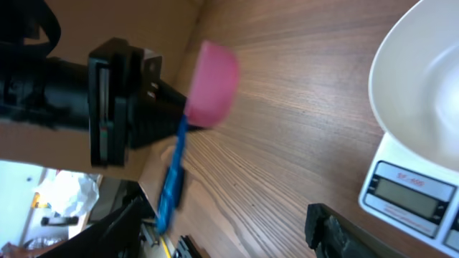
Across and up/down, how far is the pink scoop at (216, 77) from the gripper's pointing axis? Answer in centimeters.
Left 0.9 centimeters, then up 3.2 centimeters
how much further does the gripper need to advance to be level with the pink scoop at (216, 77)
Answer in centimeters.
10.9 centimeters
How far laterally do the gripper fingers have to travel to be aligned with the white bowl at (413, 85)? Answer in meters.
Right 0.187 meters
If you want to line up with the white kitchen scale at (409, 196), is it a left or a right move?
Right
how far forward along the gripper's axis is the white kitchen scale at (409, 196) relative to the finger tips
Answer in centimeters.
11.7 centimeters
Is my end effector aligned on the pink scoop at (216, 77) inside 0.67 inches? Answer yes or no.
No
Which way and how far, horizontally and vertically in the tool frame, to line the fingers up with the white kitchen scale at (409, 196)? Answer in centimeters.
Right 18.8 centimeters, then down 9.2 centimeters
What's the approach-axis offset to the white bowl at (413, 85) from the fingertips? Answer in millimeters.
159 millimeters
